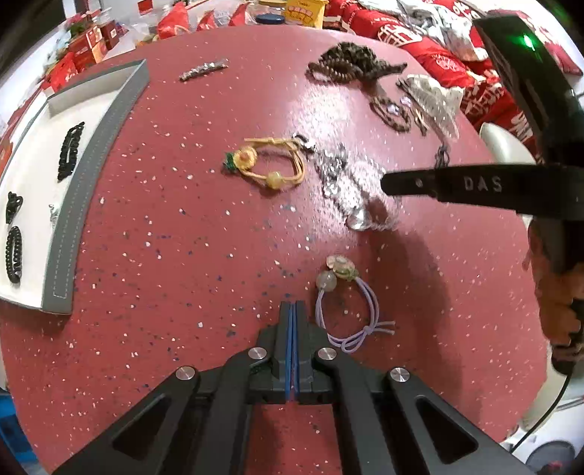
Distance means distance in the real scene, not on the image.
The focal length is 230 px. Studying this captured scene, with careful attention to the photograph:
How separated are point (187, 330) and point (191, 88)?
0.809ft

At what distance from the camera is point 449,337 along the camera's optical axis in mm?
151

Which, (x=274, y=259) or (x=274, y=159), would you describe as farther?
(x=274, y=159)

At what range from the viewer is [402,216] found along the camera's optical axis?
0.184 m

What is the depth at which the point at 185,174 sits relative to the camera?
0.166 m

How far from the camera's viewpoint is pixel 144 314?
0.126 m

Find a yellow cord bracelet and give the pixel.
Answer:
(267, 165)

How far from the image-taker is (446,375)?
139mm

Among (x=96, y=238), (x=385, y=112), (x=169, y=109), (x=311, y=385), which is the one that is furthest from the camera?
(x=385, y=112)

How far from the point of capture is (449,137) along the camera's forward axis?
239 mm

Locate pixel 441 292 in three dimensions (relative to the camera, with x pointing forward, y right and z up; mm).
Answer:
(165, 129, -46)

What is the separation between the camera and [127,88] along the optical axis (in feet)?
0.531

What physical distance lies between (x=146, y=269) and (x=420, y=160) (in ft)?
0.901

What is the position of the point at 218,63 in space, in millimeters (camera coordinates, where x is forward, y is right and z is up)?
(221, -93, 222)

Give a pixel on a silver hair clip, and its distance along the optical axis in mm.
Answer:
(203, 70), 215 mm

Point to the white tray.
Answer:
(63, 224)

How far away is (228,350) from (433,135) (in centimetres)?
32.6

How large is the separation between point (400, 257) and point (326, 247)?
6.3 cm

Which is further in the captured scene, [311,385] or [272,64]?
[272,64]

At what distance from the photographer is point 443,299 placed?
0.162m
